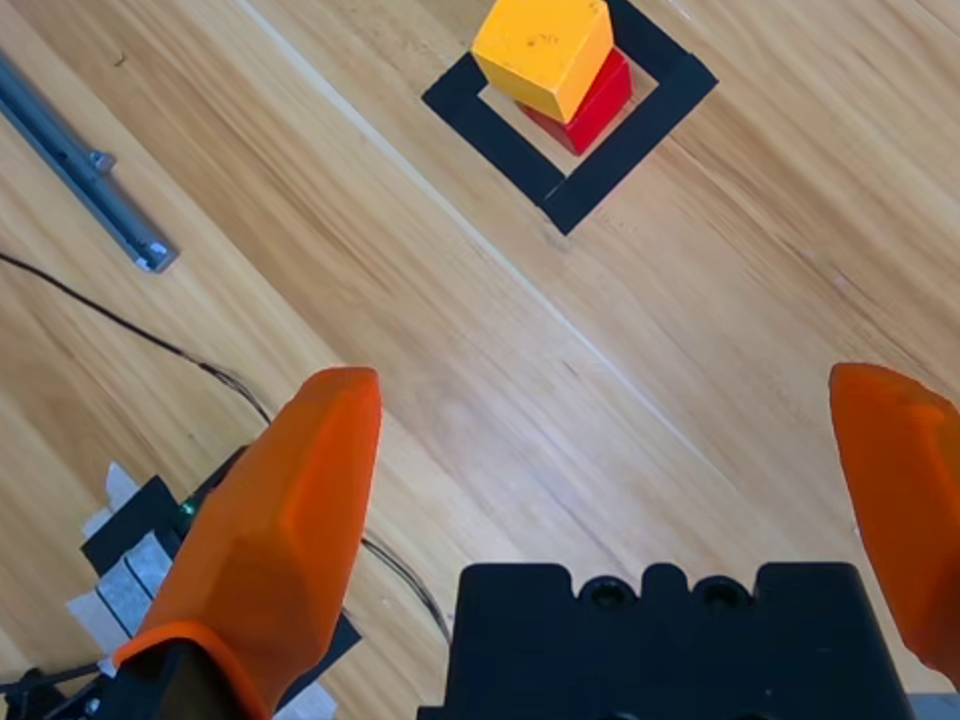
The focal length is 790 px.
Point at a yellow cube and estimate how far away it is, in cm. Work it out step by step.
Pixel: (542, 47)
Endpoints: (492, 12), (597, 71)
Size in the image = √((597 − 492)² + (71 − 12)²) = 120 px
Real size ≈ 4.7 cm
Depth = focal length × real size / size in the image = 790 × 4.7 / 120 = 30.9 cm
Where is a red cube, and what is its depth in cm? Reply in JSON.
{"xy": [612, 87], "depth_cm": 34.4}
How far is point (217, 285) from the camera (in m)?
0.39
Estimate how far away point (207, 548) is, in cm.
10.0
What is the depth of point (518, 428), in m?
0.37
